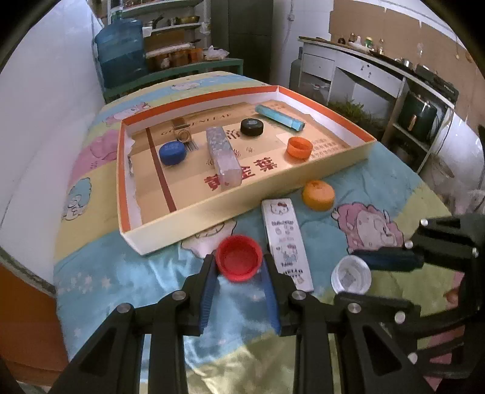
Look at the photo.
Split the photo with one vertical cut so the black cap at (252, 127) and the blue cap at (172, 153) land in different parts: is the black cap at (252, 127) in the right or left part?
right
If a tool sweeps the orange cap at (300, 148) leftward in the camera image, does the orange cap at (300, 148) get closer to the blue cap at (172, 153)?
yes
